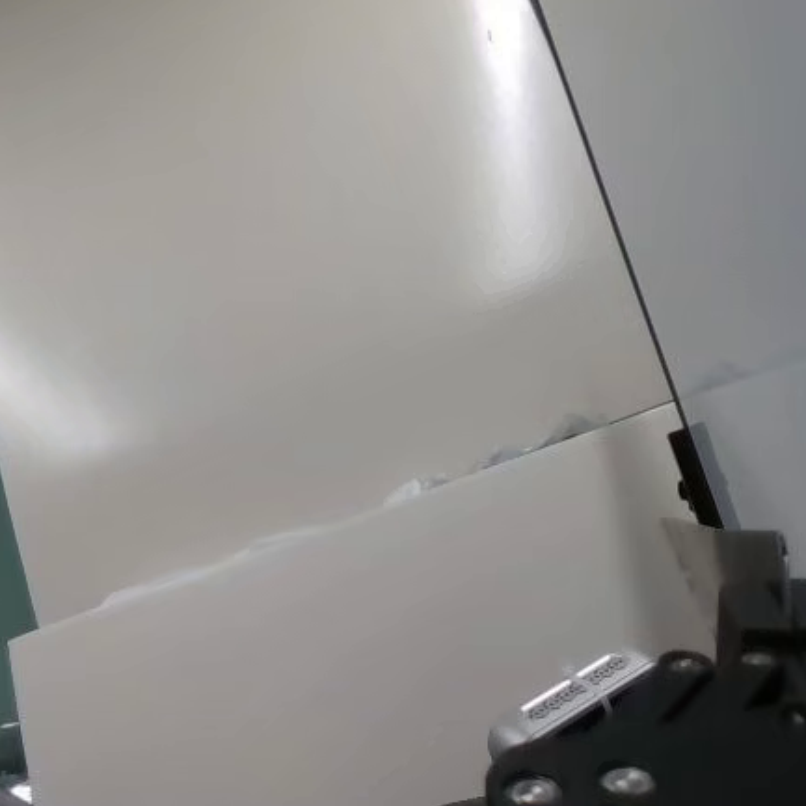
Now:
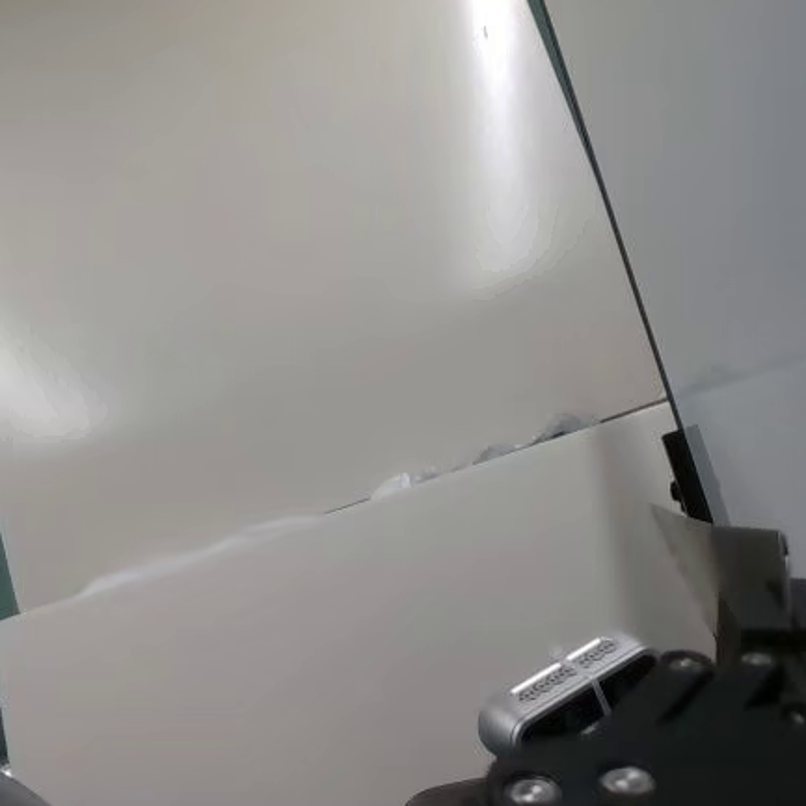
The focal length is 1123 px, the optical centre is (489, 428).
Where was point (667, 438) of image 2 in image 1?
[673, 437]
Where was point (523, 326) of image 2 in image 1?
[534, 330]
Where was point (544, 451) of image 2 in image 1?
[554, 453]
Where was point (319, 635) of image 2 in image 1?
[332, 644]
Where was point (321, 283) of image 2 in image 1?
[330, 292]
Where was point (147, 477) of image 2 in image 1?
[162, 489]
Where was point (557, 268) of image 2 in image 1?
[566, 271]
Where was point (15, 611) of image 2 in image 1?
[33, 627]
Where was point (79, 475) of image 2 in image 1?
[94, 489]
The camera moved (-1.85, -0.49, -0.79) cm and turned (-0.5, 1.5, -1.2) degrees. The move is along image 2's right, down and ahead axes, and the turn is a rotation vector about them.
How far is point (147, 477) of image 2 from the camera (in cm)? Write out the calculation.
Match in image 1: (162, 489)
Lens distortion: small
Corrected for the turn = (162, 489) rotated by (0.5, -1.5, 1.2) degrees = (129, 472)
Disparity in x = 129 - 147 = -18 px
Pixels from centre = 129 - 489 = -360 px
Depth = (focal length * move right - pixels from centre * move ahead) / disparity = (1123 * (-1.85) - (-360) * (-0.79)) / (-18) = (-2077.55 - 284.4) / (-18) = -2361.95 / (-18) = 131.2 cm
